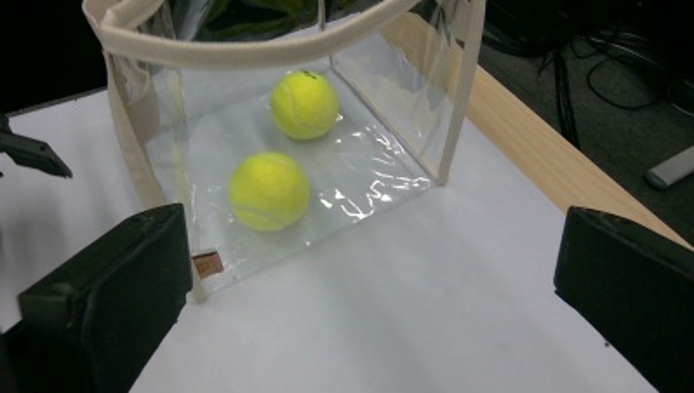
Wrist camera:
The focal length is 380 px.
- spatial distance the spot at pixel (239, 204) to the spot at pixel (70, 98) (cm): 118.1
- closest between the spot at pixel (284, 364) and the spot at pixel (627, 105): spot at pixel (284, 364)
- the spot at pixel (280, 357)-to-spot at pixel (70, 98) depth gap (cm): 86.6
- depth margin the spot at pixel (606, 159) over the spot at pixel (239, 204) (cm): 91.5
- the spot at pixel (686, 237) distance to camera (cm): 107.4
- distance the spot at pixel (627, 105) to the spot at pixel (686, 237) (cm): 52.2
